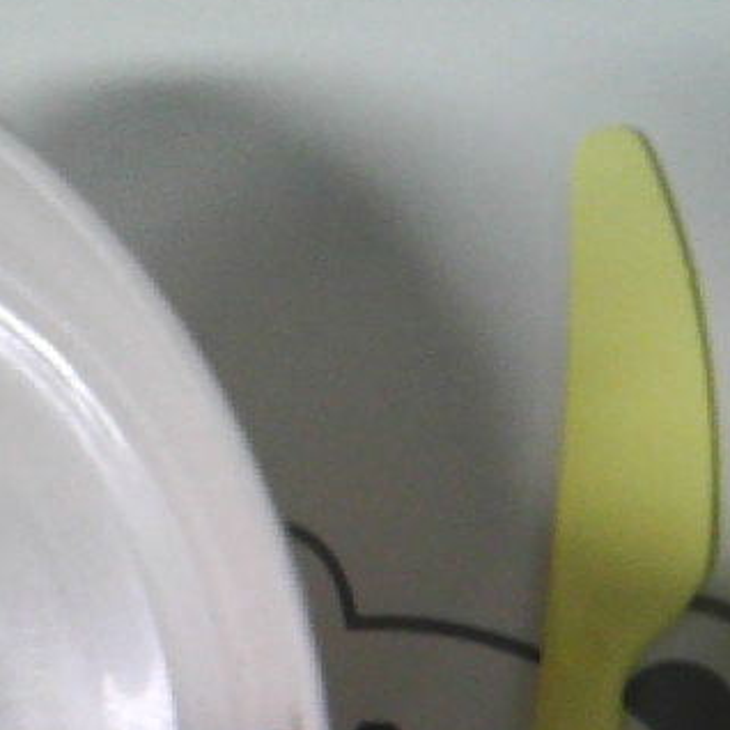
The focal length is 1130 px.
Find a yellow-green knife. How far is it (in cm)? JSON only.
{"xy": [637, 483], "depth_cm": 16.7}
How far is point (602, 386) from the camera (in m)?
0.170
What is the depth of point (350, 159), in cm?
19.5
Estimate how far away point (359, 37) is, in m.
0.198
